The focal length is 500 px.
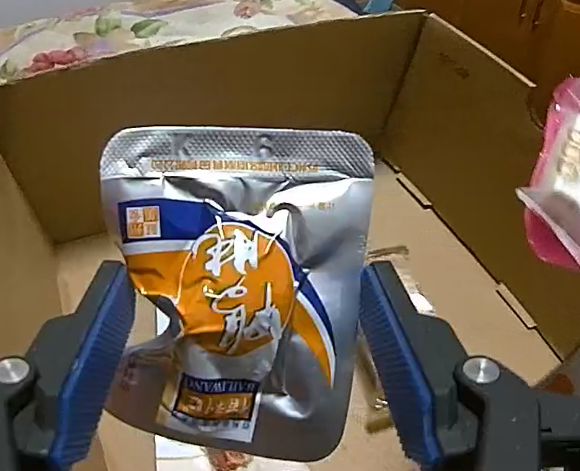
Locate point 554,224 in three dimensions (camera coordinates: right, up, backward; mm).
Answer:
(70, 0, -120)

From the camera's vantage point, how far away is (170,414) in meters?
0.111

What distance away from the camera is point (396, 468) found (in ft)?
0.771

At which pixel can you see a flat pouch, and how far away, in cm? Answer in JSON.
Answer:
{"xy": [222, 467], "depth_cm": 22.1}

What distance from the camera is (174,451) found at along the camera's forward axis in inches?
8.84

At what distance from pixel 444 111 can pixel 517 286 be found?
0.430ft

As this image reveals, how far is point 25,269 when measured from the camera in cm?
22.8

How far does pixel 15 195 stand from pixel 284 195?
0.663ft

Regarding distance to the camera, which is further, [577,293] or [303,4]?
[303,4]

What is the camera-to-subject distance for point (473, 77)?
30.0 cm

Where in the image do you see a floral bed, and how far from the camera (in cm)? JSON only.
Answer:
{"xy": [59, 43], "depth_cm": 99.8}

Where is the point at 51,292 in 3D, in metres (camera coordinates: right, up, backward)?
(-0.135, -0.037, -0.265)

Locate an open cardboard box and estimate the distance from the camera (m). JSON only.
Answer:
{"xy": [222, 68], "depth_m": 0.279}

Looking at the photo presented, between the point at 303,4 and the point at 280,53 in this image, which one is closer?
the point at 280,53

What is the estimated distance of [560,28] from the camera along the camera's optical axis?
120.1cm

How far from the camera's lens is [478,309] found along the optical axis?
1.009 feet

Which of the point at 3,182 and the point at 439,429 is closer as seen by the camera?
the point at 439,429

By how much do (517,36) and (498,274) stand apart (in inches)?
52.42

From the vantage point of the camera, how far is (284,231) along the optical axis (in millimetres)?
116

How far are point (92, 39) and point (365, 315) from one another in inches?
44.06
